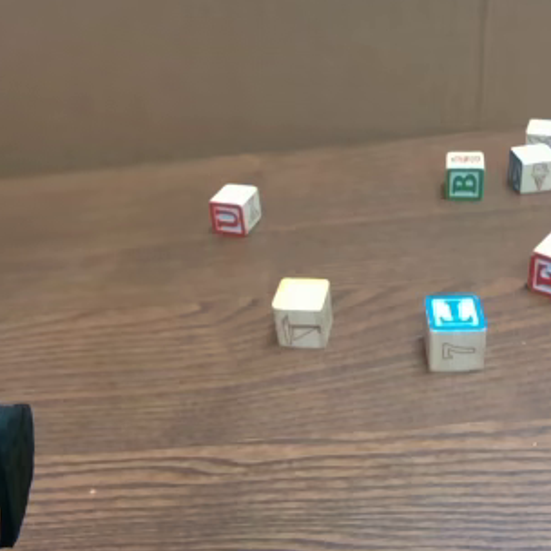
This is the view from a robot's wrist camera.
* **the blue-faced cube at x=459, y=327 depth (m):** 0.31
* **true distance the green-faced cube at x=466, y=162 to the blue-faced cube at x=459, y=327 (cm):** 20
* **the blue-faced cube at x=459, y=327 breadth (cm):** 3
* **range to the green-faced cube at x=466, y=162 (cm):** 48
